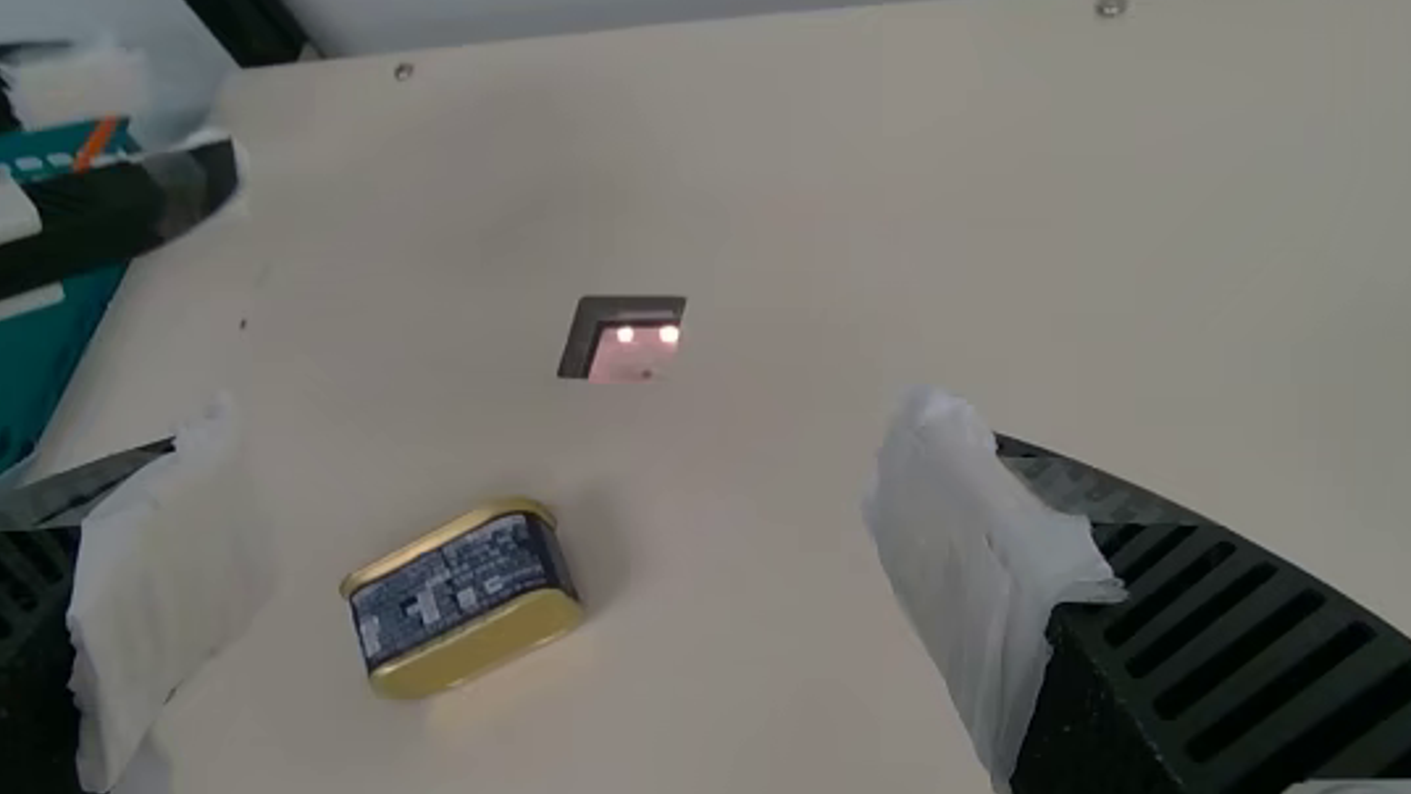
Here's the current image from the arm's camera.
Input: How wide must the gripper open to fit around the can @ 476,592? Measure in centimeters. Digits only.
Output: 6.4
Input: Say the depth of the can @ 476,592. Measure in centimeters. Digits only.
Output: 44.0
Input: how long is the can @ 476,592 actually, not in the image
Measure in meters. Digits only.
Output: 0.097
